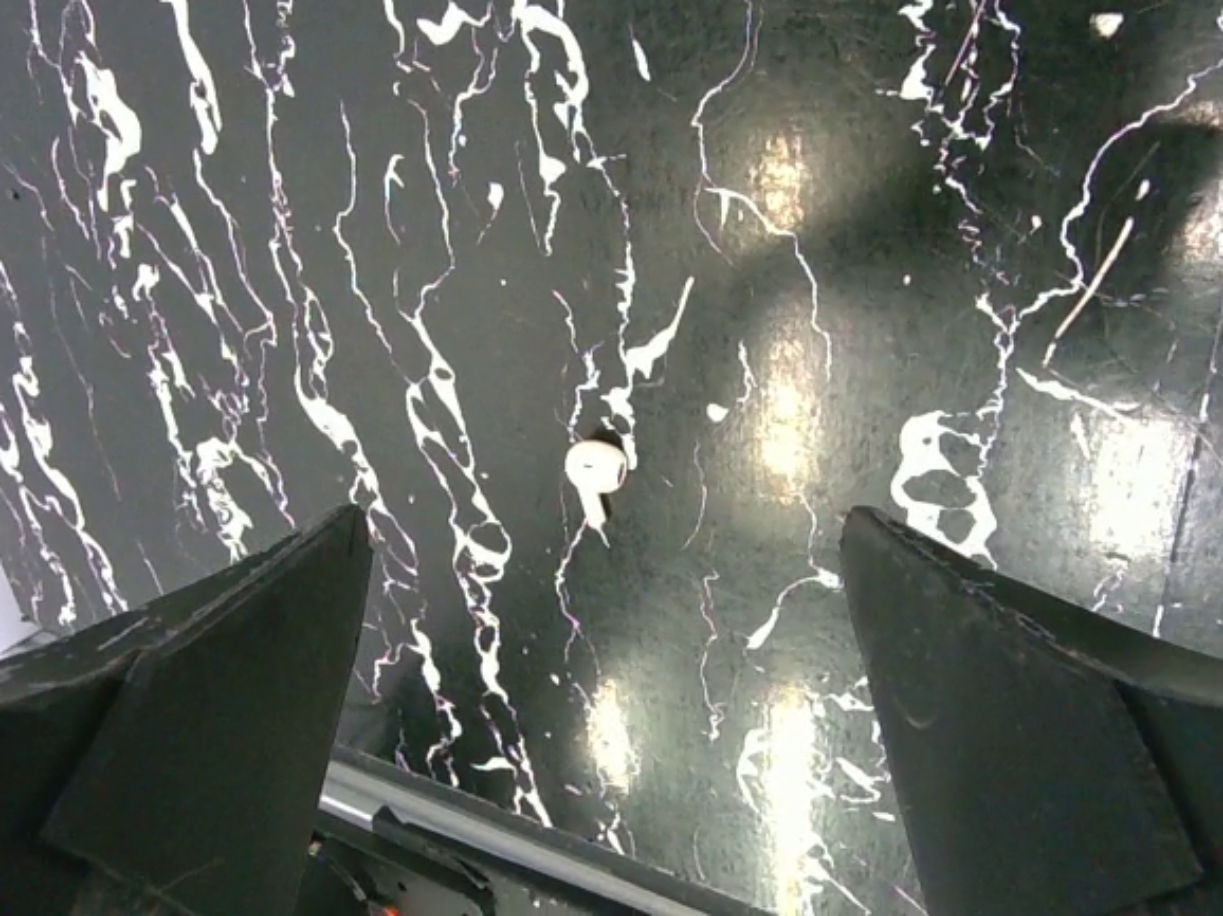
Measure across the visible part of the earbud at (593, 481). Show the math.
Actual size ~ 1.6 cm
Opposite edges: (566, 470), (615, 491)
Size in the image = sqrt((615 - 566)**2 + (491 - 470)**2) = 53 px
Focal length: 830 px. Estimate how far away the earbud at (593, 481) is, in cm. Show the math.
Distance from the camera = focal length * actual size / size in the image = 830 * 1.6 / 53 = 25.1 cm
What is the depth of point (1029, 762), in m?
0.080
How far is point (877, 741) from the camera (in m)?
0.252
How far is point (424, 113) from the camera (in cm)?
24.5
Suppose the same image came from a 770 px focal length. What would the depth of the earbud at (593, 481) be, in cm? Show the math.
Distance from the camera = focal length * actual size / size in the image = 770 * 1.6 / 53 = 23.2 cm
